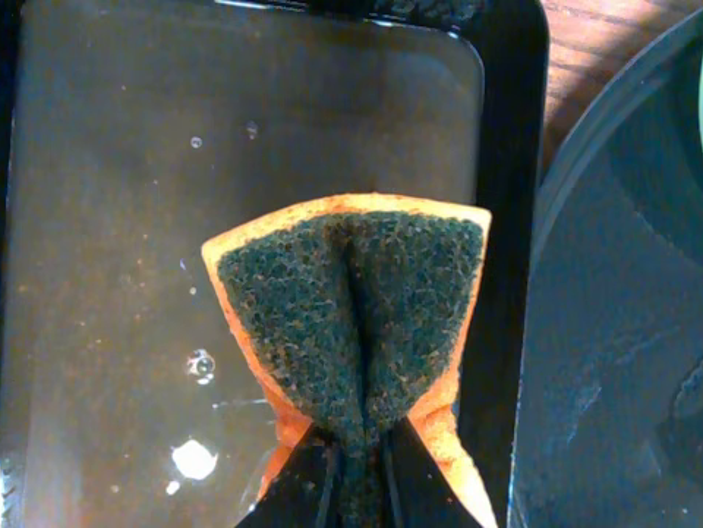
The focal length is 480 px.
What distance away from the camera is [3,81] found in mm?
162

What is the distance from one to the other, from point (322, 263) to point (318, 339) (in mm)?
13

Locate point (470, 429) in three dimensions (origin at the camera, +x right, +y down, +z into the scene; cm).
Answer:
(4.7, 6.5, 18.5)

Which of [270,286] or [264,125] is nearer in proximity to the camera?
[270,286]

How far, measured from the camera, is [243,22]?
0.583 ft

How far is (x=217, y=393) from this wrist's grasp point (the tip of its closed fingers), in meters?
0.101

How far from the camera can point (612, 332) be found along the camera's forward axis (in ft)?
0.661

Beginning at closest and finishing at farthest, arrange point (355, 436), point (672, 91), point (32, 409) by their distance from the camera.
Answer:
point (355, 436) < point (32, 409) < point (672, 91)

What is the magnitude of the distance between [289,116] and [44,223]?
3.78 inches

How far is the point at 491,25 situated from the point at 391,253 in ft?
0.438

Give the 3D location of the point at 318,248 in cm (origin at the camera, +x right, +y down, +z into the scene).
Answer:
(-0.6, -0.3, 8.5)

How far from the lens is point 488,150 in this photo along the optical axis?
0.186 m

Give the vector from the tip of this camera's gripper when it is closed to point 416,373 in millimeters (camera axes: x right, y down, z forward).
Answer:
(11, -14, -10)

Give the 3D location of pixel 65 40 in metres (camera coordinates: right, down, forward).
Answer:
(-0.102, -0.079, 0.169)

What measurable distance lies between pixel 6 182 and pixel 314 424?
0.152 metres

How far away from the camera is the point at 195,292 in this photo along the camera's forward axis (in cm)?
17.8

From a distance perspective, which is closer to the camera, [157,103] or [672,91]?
[157,103]

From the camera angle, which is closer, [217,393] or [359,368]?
[359,368]

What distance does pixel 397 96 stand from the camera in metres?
0.187

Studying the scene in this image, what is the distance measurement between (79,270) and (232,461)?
9.0 cm

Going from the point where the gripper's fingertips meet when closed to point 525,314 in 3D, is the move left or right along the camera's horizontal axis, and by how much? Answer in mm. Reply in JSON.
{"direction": "right", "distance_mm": 59}

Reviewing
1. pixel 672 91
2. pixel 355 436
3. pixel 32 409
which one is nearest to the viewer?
pixel 355 436

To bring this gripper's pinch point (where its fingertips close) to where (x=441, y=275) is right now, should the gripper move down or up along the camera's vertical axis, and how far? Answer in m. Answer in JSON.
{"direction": "up", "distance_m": 0.032}

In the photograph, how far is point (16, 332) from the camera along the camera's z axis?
17.0 cm

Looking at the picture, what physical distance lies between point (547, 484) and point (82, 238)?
0.685ft

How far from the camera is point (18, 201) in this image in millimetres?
169

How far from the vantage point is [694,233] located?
206mm
